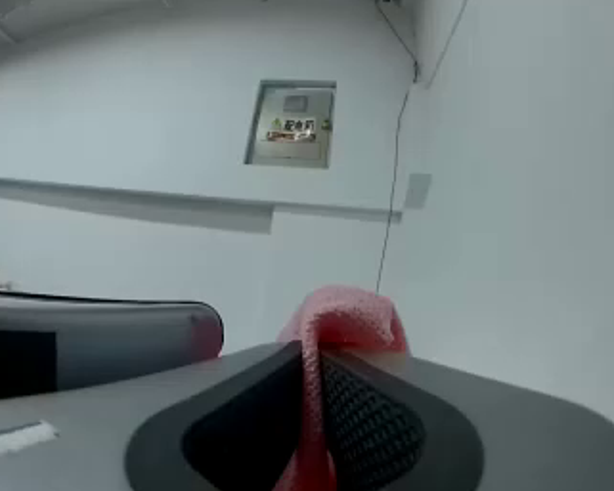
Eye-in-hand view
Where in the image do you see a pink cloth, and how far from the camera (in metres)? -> 345,318, 0.11 meters
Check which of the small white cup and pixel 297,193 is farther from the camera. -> Small white cup not found
